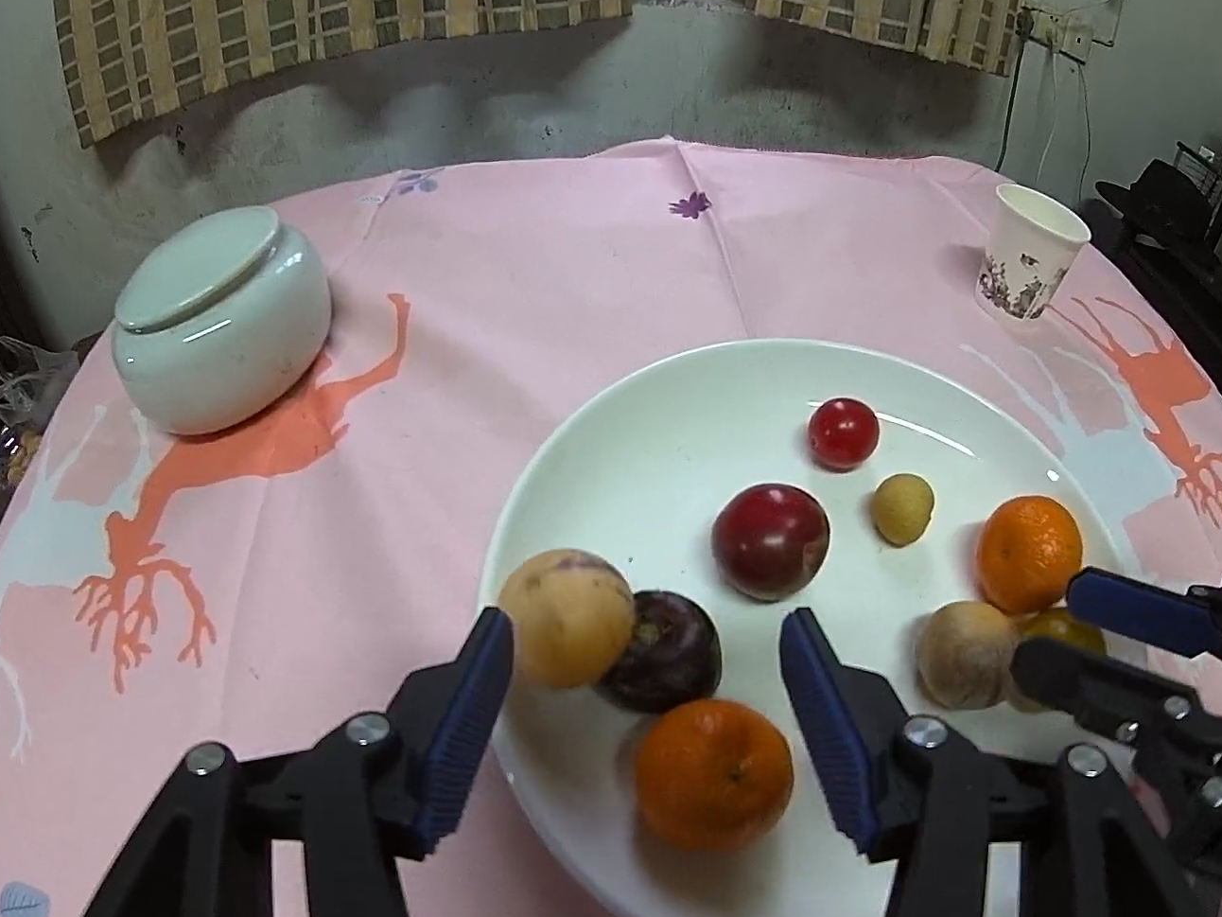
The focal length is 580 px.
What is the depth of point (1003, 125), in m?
0.82
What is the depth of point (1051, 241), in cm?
27.4
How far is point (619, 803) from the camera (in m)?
0.15
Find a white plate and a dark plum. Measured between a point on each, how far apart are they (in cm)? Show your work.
White plate: pixel (644, 437), depth: about 23.6 cm
Dark plum: pixel (668, 647), depth: about 17.2 cm
Difference in the image plane: about 6.8 cm
Depth difference = 23.6 - 17.2 = 6.4 cm
Straight-line distance = sqrt(difference in the image plane^2 + depth difference^2) = sqrt(6.8^2 + 6.4^2) = 9.3 cm
